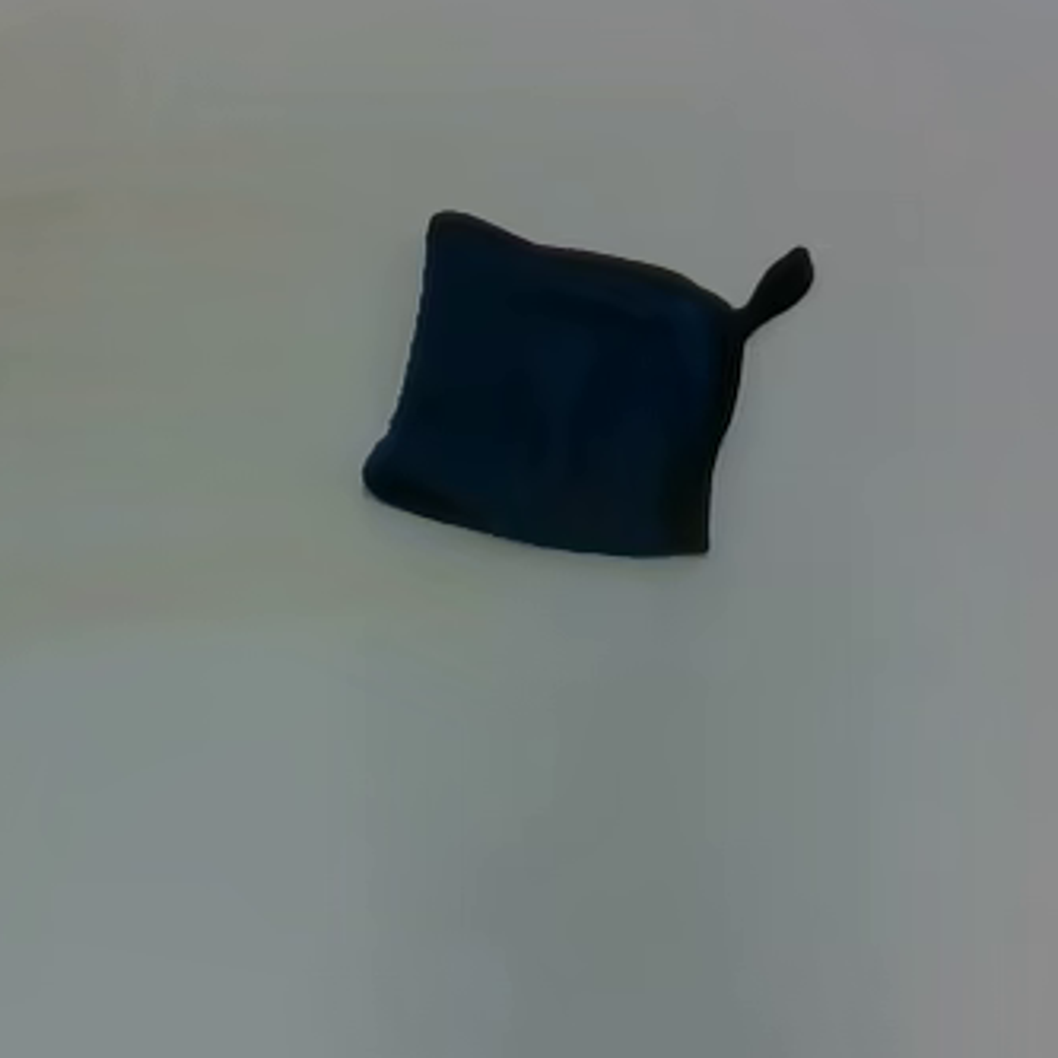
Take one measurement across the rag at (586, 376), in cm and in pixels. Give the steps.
True size ≈ 10.6 cm
Edges: (413, 333), (733, 413)
Size in the image = sqrt((733 - 413)^2 + (413 - 333)^2) = 330 px
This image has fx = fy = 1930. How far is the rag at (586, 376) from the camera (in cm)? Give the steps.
Distance from the camera = focal length * true size / size in the image = 1930 * 10.6 / 330 = 62.0 cm
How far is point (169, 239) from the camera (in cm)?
66.0
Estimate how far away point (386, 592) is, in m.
0.581
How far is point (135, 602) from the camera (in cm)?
57.9
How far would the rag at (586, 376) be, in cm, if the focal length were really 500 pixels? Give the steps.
Distance from the camera = focal length * true size / size in the image = 500 * 10.6 / 330 = 16.1 cm
